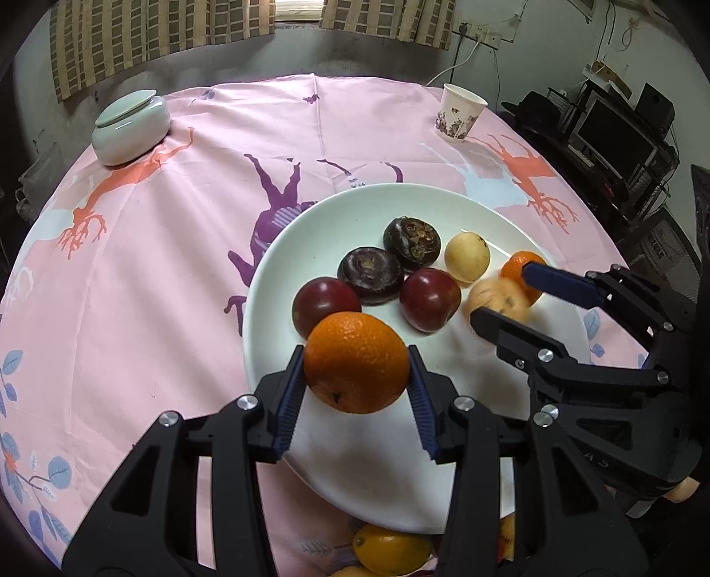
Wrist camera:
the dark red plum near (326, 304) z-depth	141 millimetres
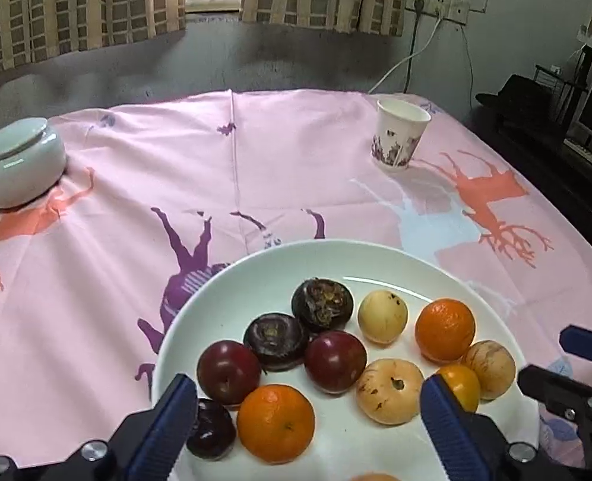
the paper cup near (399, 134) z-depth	430 millimetres
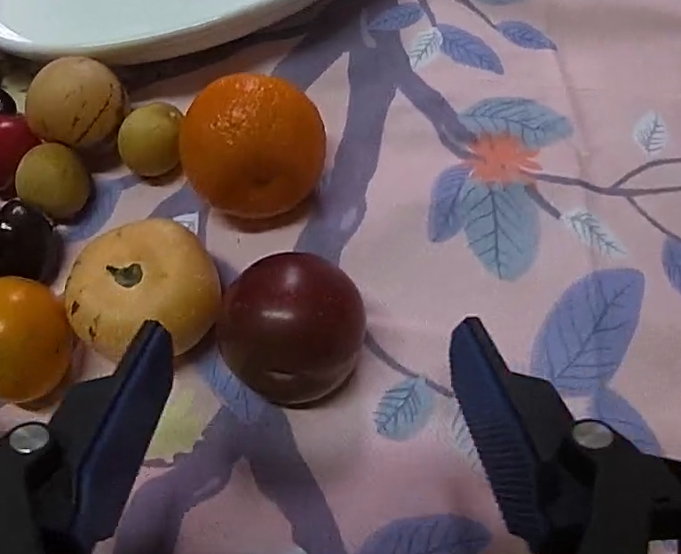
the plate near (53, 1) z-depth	236 millimetres
